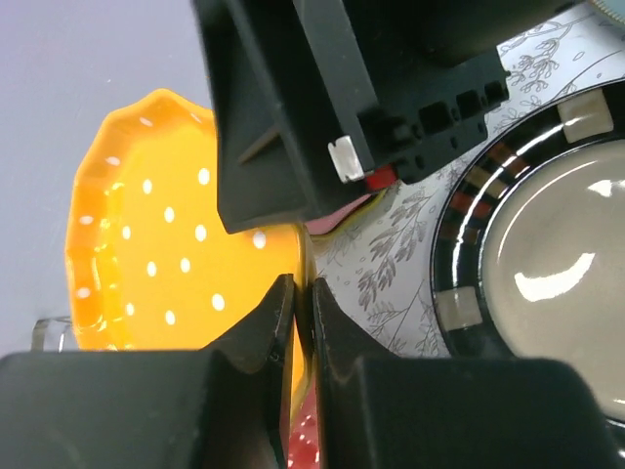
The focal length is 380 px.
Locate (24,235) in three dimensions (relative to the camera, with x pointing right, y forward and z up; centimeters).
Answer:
(-30.0, 40.6, 0.2)

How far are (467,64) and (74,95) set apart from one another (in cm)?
38.1

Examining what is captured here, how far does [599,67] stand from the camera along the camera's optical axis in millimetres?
245

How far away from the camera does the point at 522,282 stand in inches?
9.72

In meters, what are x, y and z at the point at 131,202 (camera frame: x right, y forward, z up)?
(-0.102, 0.223, 0.021)

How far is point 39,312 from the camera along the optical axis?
18.35 inches

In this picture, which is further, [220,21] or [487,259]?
[487,259]

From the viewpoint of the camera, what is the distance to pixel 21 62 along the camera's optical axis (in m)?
0.323

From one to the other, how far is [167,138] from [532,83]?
0.248m

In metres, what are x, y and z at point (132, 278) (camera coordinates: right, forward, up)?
(-0.104, 0.231, -0.025)

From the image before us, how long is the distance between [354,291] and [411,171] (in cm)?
24.6

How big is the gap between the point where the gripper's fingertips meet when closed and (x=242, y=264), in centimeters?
3.8

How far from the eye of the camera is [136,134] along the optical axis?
20.7 cm

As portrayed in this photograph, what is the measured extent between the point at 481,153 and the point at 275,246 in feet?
0.568

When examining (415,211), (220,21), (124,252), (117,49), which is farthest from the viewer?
(117,49)

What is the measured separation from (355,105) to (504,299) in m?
0.221

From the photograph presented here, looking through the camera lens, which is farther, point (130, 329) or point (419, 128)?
point (130, 329)

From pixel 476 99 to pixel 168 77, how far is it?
382 millimetres

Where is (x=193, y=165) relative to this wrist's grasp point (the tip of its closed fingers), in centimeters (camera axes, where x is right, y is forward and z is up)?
(-5.3, 3.7, 5.3)

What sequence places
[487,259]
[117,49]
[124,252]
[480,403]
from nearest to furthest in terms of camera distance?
[480,403] < [124,252] < [487,259] < [117,49]

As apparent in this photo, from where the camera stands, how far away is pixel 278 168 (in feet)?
0.398

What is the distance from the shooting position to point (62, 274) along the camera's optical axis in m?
0.458

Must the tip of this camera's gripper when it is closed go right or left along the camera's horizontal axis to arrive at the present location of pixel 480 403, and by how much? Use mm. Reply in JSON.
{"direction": "right", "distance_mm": 16}

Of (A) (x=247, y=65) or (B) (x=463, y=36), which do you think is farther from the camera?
(A) (x=247, y=65)

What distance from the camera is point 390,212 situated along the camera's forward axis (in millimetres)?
318

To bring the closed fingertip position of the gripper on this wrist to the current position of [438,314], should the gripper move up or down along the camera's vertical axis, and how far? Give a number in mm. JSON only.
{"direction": "down", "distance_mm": 33}

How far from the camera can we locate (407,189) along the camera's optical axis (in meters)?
0.311
